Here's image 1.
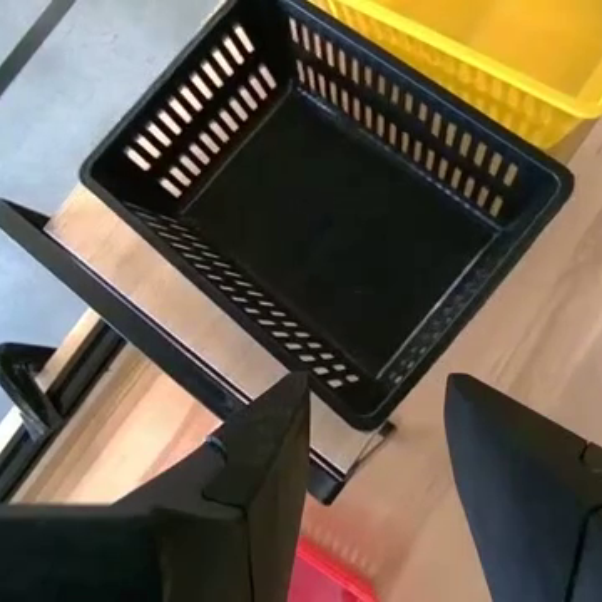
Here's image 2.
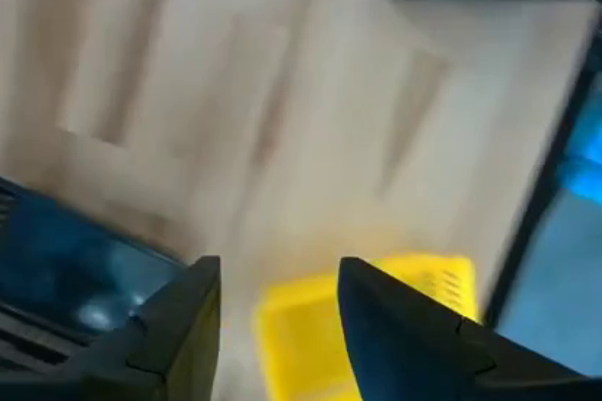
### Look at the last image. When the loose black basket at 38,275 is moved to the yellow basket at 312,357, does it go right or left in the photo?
right

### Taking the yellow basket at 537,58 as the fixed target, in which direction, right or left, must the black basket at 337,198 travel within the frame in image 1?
right

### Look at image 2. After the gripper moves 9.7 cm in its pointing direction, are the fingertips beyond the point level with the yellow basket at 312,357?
no

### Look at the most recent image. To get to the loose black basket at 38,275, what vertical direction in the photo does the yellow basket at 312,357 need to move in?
up

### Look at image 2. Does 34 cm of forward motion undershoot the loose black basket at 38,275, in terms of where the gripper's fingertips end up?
no

